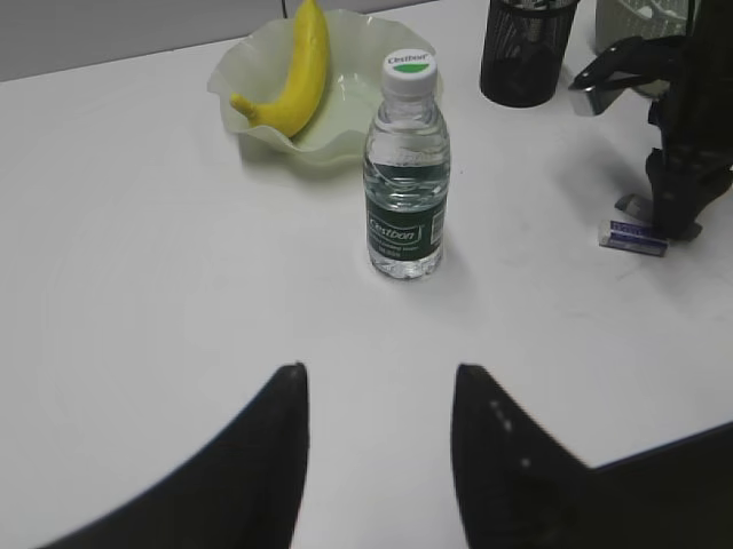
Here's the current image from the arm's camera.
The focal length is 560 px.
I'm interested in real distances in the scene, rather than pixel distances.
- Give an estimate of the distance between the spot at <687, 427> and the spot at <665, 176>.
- Approximately 167 millimeters.
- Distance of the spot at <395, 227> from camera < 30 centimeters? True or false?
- False
